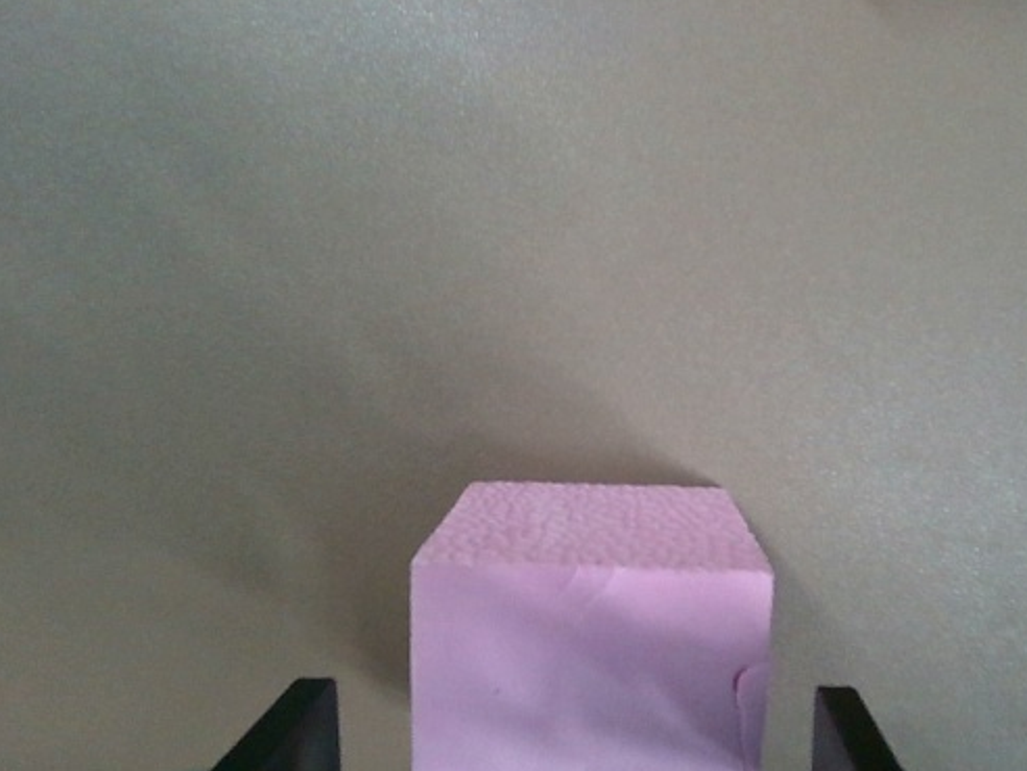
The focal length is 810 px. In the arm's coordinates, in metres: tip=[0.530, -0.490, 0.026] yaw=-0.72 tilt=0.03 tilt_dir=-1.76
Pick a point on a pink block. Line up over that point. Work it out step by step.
Pink block: pixel (587, 703)
Spot straight below the gripper: (577, 726)
Offset right in the image ≈ 0.004 m
Offset up in the image ≈ 0.017 m
Image right, in the arm's axes = (cos(yaw), sin(yaw)) = (cos(-0.72), sin(-0.72)) = (0.752, -0.659)
Image up, in the arm's axes = (-sin(yaw), cos(yaw)) = (0.659, 0.752)
Move = offset right × image right + offset up × image up = 0.004 × (0.752, -0.659) + 0.017 × (0.659, 0.752) = (0.014, 0.010) m
Goal = tip + move = (0.530, -0.490) + (0.014, 0.010) = (0.544, -0.480) m
Length of the move = √(0.014² + 0.010²) = 0.017 m
Lined up to begin with (within 0.02 m)? 0.017 < 0.02, so yes
